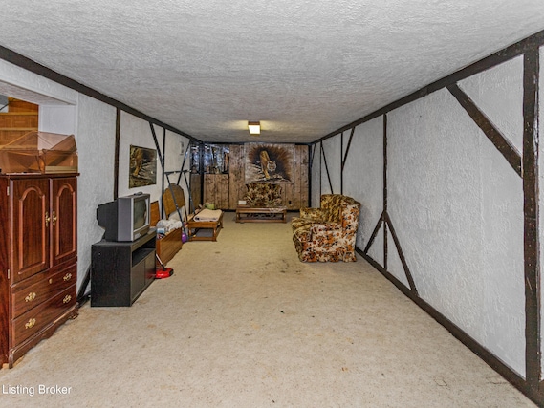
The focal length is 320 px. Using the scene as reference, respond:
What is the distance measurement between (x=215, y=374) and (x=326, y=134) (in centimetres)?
613

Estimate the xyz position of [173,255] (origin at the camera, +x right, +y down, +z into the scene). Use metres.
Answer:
(-1.61, 0.84, 5.14)

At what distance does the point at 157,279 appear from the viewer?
415 centimetres

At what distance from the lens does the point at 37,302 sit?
8.22ft

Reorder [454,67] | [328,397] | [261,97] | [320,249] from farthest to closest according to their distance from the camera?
[320,249]
[261,97]
[454,67]
[328,397]

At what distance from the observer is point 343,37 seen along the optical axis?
6.71ft

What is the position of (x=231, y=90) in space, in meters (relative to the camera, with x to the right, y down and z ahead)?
(-0.44, -1.24, 3.44)

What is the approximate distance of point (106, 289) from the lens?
3300mm

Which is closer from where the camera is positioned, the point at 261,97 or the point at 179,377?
the point at 179,377

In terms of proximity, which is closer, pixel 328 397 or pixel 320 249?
pixel 328 397

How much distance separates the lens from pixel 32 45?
2226 millimetres

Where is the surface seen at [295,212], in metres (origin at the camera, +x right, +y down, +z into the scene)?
(0.78, 0.28, 10.41)

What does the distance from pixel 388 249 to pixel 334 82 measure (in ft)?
7.69

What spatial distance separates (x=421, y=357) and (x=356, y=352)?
1.60 feet

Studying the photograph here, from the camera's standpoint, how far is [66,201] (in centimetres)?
286

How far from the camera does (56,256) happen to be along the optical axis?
2725 millimetres

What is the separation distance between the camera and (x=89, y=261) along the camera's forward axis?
3.53m

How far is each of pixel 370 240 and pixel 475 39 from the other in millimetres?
3283

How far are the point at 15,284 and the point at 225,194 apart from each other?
26.5 feet

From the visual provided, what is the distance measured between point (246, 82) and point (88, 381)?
280 centimetres

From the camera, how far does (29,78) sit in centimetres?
259

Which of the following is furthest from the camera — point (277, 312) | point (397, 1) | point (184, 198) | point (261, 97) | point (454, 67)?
point (184, 198)
